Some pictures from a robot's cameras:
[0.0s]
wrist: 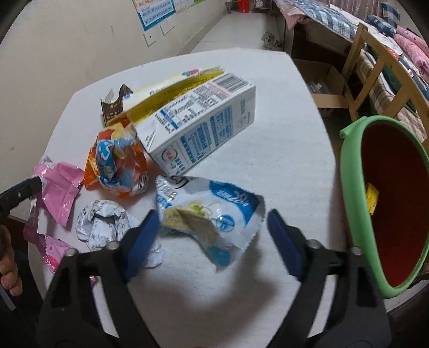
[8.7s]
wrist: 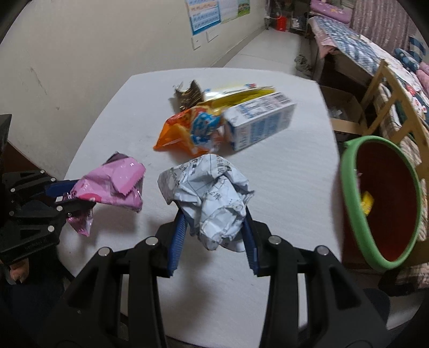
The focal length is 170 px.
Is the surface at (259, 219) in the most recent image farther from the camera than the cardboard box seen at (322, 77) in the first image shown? No
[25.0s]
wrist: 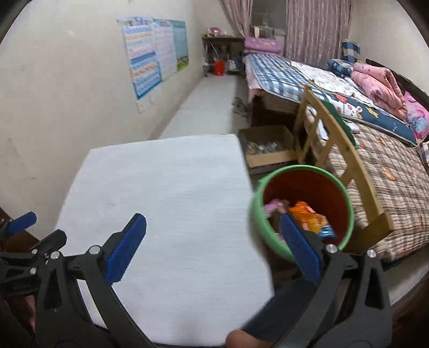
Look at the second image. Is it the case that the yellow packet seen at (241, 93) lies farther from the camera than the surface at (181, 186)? Yes
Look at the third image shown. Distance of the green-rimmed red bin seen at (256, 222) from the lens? 11.4 in
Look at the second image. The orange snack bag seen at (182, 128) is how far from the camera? 8.5 in
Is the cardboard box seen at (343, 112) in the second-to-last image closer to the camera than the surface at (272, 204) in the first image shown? No
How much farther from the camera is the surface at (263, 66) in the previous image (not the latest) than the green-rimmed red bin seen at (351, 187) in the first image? 40.8 in
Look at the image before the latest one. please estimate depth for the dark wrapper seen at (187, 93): 12.1 in
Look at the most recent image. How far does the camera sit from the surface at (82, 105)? 20.7 in
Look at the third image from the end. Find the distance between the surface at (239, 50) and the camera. 9.8 in
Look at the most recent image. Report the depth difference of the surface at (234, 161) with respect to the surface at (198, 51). -61.3 in
